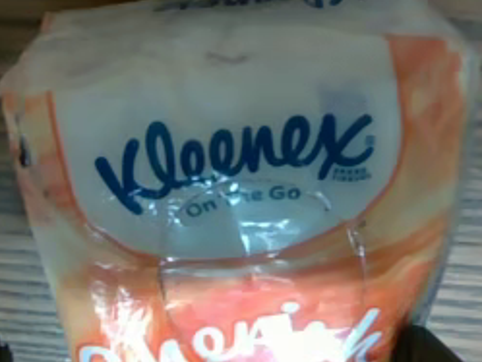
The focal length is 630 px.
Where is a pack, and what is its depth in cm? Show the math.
Location: (239, 239)
Endpoints: (34, 235), (450, 223)
Apparent span = √((450 - 34)² + (235 - 223)²) = 416 px
Physical span ≈ 5.4 cm
Depth = focal length · physical span / apparent span = 630 · 5.4 / 416 = 8.2 cm
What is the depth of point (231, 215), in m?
0.075
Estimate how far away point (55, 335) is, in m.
0.123
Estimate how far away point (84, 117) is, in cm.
7.3
